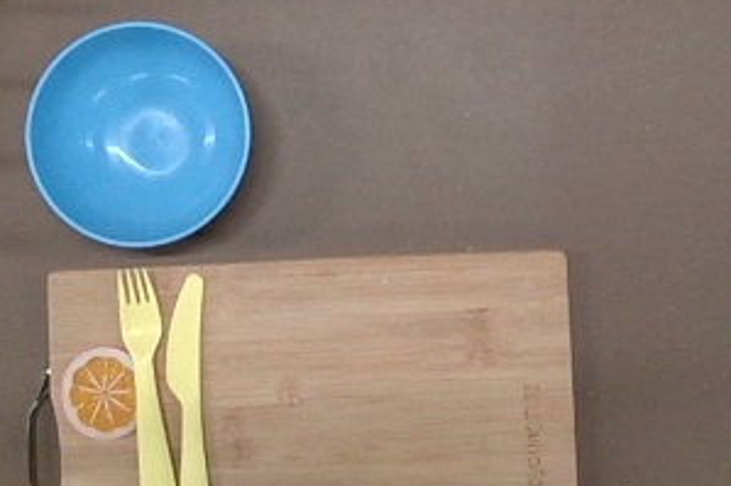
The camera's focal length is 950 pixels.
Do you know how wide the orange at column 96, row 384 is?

~45 millimetres

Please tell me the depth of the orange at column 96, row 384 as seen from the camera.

~594 millimetres

